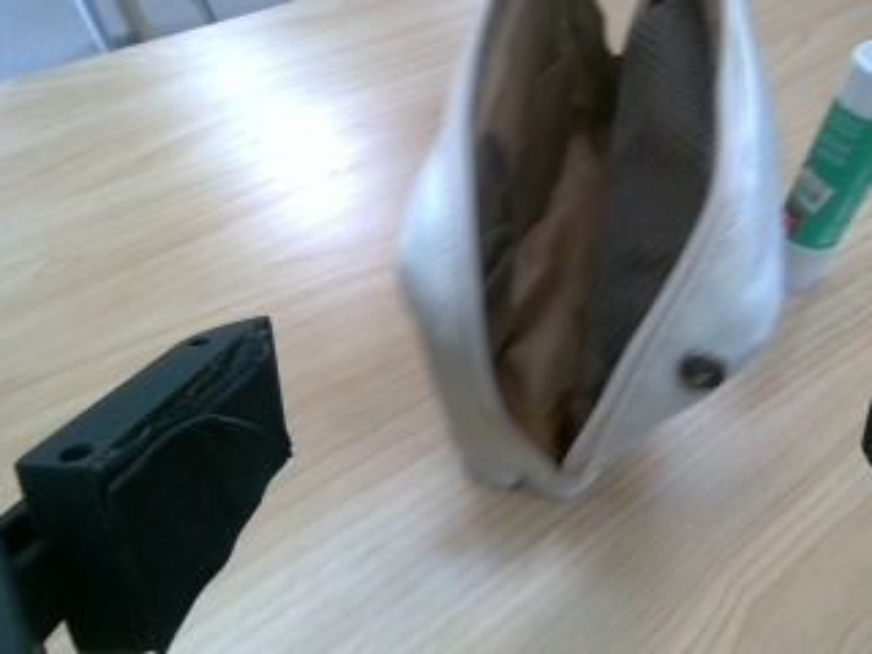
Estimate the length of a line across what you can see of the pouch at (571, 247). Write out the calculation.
Actual span ≈ 8.4 cm
Edge pixels: (401, 247), (780, 247)
Span in the image = 780 − 401 = 379 px
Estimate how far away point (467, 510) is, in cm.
19.1
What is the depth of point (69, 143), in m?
0.314
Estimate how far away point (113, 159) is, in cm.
30.5
